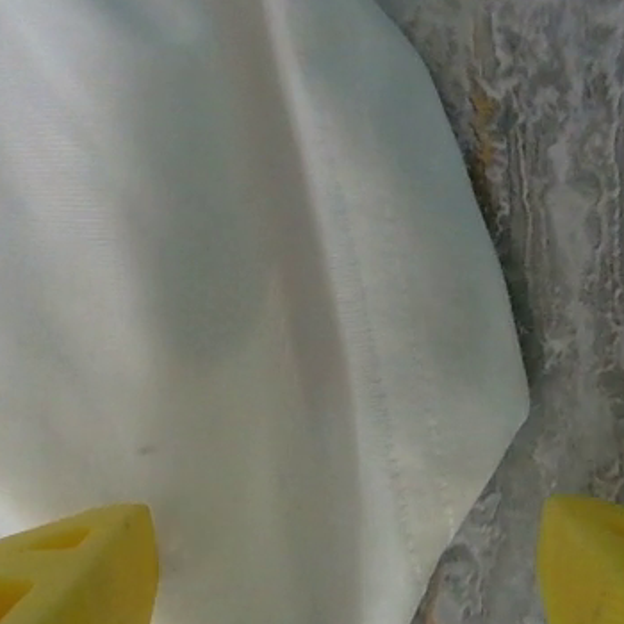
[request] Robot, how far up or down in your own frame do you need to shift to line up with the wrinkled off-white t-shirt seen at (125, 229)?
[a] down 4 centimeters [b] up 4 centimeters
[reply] [b] up 4 centimeters
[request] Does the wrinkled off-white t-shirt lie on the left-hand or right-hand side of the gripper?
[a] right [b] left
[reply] [b] left
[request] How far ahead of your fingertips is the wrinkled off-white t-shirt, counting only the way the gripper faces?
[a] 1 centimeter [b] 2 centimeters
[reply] [b] 2 centimeters
